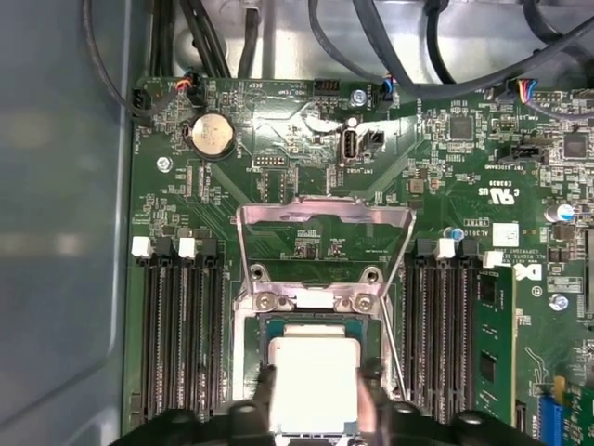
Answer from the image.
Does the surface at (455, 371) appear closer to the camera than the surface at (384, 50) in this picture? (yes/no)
no
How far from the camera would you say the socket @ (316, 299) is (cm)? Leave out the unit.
17.3
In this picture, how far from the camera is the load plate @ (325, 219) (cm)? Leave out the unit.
18.0
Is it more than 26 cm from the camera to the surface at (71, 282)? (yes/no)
no
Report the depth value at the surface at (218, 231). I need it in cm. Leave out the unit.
17.9
